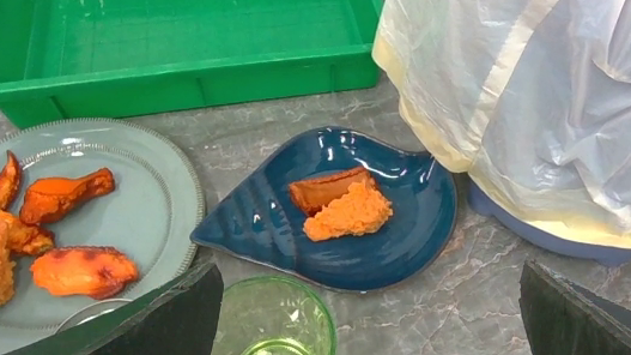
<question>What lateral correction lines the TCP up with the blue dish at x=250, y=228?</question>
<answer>Left 9.7 centimeters.</answer>
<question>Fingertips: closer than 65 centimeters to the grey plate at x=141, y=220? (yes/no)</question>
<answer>Yes.</answer>
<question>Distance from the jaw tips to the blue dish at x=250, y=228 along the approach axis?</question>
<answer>17.5 centimeters.</answer>
